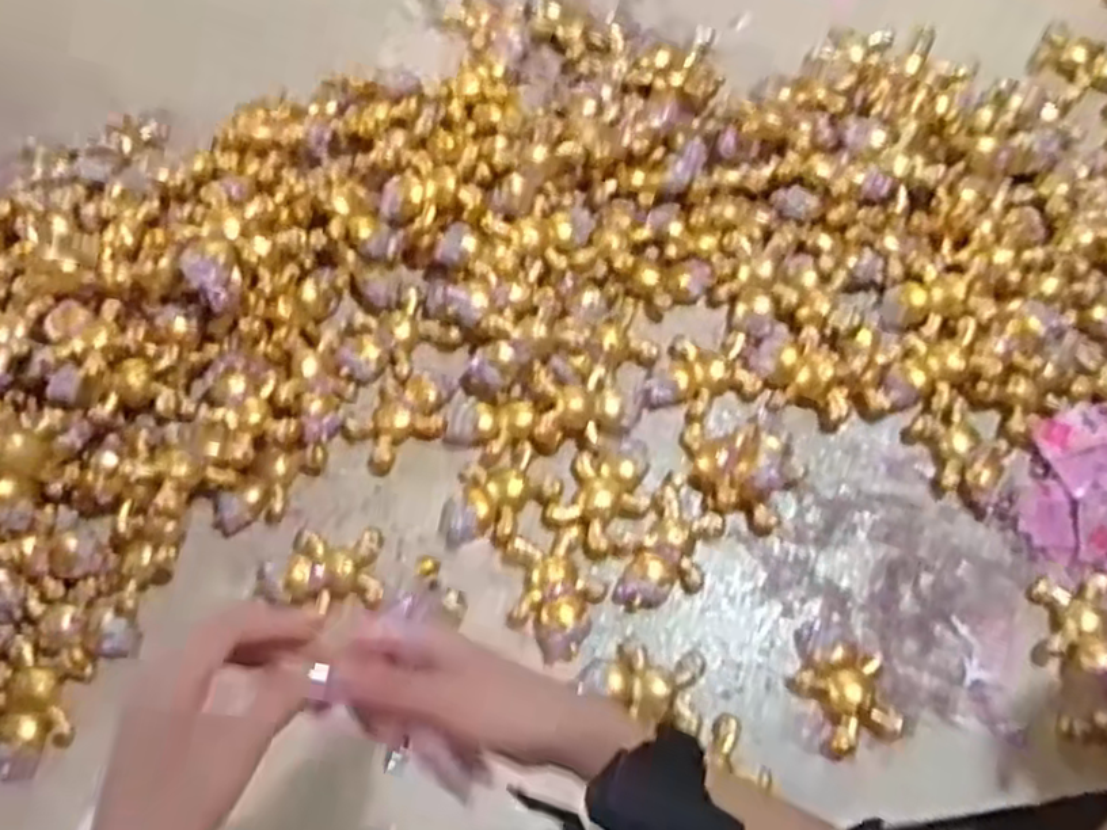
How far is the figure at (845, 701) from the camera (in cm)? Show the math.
Edge pixels: (814, 650), (853, 753)
Real size ≈ 9.5 cm
Apparent size = √((853 - 814)² + (753 - 650)²) = 110 px
Focal length ≈ 960 px
Depth = focal length · real size / apparent size = 960 · 9.5 / 110 = 82.9 cm
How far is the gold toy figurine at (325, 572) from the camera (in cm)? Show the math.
Edge pixels: (279, 588), (382, 588)
Real size ≈ 9.3 cm
Apparent size = 382 - 279 = 103 px
Depth = focal length · real size / apparent size = 960 · 9.3 / 103 = 86.7 cm
